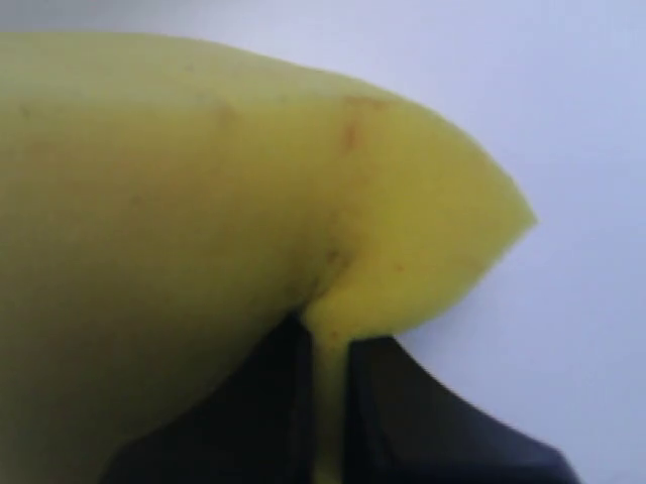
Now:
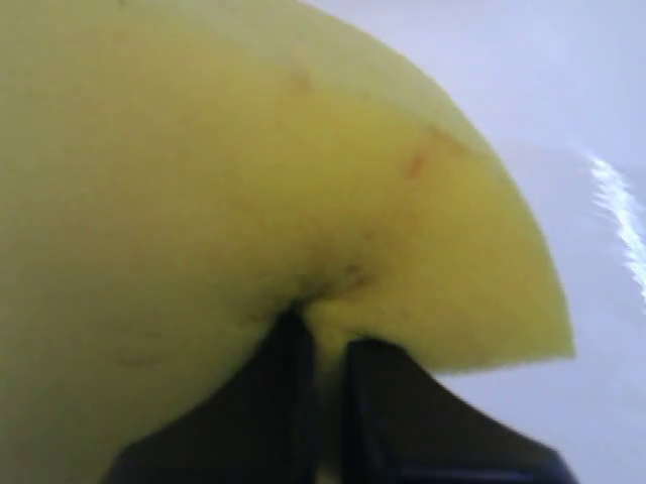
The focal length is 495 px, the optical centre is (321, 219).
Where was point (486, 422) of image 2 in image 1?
on the gripper
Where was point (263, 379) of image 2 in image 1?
on the gripper
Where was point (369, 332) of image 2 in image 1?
on the gripper
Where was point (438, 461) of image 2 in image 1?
on the gripper
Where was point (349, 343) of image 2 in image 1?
on the gripper
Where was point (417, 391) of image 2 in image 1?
on the gripper
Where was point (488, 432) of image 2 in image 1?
on the gripper
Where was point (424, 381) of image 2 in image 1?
on the gripper
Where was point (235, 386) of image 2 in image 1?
on the gripper
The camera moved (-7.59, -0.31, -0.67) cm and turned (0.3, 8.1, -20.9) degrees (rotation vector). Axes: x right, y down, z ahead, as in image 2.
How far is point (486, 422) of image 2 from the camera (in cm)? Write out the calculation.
Same point in image 1: it moves with the camera, so can't triangulate
Estimated depth ≈ 6.5 cm
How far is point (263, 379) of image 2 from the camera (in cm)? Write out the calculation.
Same point in image 1: it moves with the camera, so can't triangulate
Estimated depth ≈ 7.8 cm
